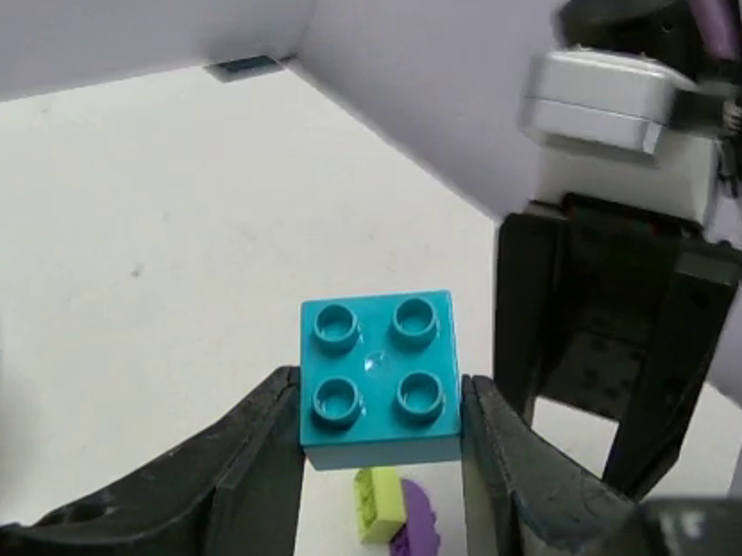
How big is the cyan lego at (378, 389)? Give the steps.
Physical size ≈ 3.4 cm
Edges: (372, 297), (384, 465)
Size in the image = √((384 - 372)² + (465 - 297)²) = 168 px
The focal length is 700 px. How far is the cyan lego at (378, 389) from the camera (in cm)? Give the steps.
Distance from the camera = focal length × physical size / size in the image = 700 × 3.4 / 168 = 14.2 cm
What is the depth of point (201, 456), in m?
0.095
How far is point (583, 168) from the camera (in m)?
0.242
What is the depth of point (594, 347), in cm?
27.6
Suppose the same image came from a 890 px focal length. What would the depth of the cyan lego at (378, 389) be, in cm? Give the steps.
Distance from the camera = focal length × physical size / size in the image = 890 × 3.4 / 168 = 18.0 cm
